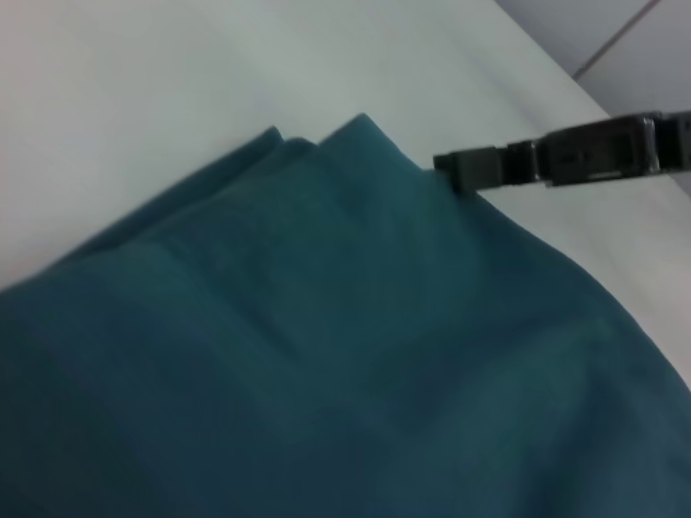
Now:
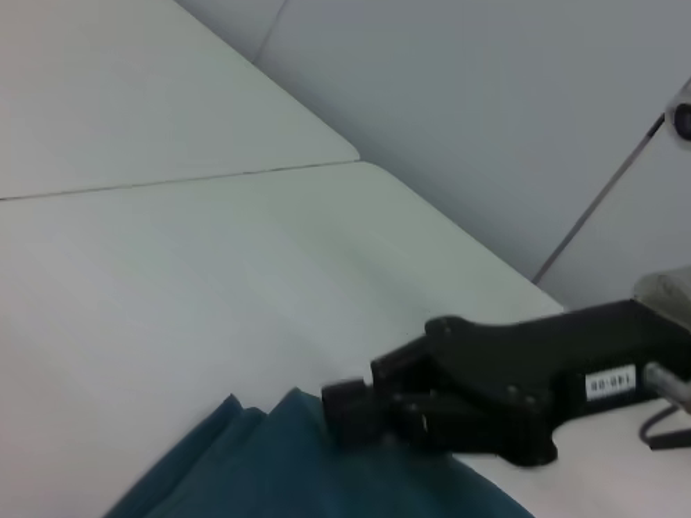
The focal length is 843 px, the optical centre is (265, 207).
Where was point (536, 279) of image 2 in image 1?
[576, 80]
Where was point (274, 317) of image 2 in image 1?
[307, 66]
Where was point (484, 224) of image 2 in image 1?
[531, 11]
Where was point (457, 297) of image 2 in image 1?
[495, 79]
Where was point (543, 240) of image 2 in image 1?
[591, 34]
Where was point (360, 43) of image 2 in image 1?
out of view
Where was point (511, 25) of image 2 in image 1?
out of view
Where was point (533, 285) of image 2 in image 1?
[572, 80]
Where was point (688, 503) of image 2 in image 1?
out of view
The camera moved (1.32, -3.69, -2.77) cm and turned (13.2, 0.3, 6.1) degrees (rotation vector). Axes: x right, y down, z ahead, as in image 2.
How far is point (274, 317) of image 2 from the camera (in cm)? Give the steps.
In image 1: (307, 66)
Lens distortion: small
Without the rotation = (307, 66) rotated by (-13.2, -0.3, -6.1) degrees = (297, 258)
Parallax in y = 258 - 317 = -59 px
Pixels from centre = 258 - 207 = 51 px
Depth = (focal length · move down - pixels from centre · move ahead) / parallax = (843 · (-3.69) - 51 · (-2.77)) / (-59) = (-3110.67 - (-141.27)) / (-59) = -2969.4 / (-59) = 50.3 cm
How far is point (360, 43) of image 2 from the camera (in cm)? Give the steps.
In image 1: out of view, so can't triangulate
Depth by eye ≈ 87.3 cm
